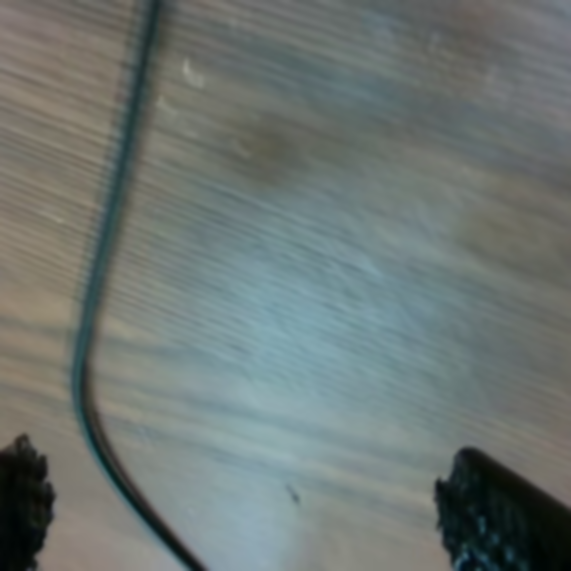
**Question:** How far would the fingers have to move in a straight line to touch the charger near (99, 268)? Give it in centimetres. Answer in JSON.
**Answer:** {"estimate_cm": 8.6}

